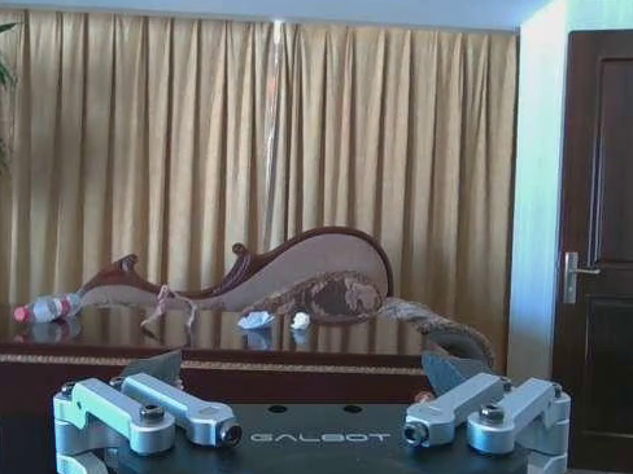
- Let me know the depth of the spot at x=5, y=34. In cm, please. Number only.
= 296
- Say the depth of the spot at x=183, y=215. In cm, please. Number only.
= 310
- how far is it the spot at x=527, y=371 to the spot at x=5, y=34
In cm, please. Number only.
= 356
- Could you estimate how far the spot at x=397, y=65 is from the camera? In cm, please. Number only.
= 328
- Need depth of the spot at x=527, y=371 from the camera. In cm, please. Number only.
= 267
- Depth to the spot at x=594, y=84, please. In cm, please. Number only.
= 242
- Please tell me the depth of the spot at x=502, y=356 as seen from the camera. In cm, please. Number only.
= 330
